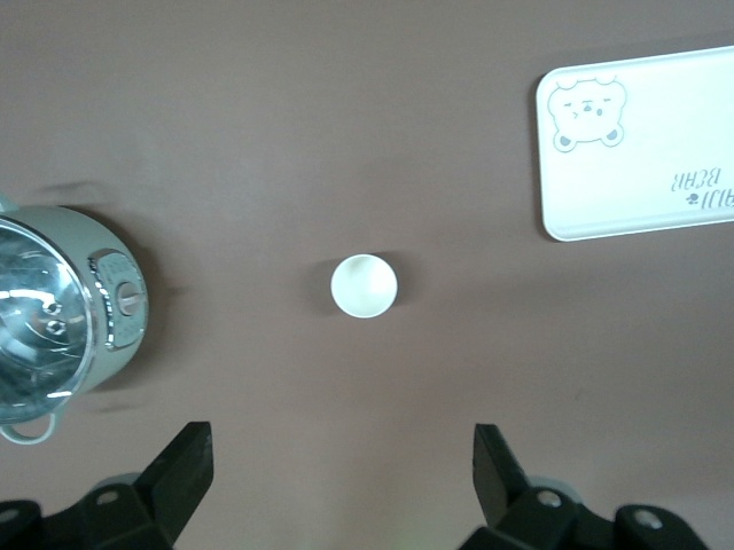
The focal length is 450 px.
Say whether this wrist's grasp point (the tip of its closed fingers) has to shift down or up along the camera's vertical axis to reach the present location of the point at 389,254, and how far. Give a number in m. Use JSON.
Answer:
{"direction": "up", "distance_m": 0.096}

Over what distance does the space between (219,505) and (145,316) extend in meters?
0.319

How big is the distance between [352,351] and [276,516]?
289 mm

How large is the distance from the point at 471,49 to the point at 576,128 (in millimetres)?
170

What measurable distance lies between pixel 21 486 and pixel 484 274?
753mm

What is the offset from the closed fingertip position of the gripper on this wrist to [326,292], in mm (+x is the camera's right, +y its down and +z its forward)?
(-51, -45, 452)

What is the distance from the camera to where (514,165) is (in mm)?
588

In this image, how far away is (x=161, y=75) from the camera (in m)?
0.565

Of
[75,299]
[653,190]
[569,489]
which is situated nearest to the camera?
[75,299]

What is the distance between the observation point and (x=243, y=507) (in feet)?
2.204

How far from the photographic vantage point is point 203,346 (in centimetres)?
62.8

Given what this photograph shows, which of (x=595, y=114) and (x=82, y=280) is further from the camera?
(x=595, y=114)

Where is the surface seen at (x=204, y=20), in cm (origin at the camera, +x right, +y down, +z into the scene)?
(-20.9, -32.8, 55.5)

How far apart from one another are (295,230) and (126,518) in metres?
0.516

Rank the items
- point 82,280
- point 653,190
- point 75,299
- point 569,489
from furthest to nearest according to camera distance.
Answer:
1. point 569,489
2. point 653,190
3. point 75,299
4. point 82,280

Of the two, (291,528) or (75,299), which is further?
(291,528)

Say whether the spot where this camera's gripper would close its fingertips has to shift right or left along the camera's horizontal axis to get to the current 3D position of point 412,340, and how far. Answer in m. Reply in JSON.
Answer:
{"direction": "right", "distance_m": 0.069}

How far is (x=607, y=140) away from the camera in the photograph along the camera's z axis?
0.581 metres

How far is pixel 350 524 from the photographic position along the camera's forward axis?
0.678m

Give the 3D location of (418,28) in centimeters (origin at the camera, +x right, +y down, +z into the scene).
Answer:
(6.0, -31.9, 55.8)

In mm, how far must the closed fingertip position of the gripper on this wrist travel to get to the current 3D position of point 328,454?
534

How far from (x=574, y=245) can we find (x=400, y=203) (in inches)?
9.65

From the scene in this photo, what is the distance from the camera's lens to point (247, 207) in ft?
1.953

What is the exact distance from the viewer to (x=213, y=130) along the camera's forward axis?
0.577 m

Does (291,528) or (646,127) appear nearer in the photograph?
(646,127)

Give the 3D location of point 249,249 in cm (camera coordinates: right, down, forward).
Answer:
(-16.5, -4.2, 60.5)

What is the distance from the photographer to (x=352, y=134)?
1.903 feet
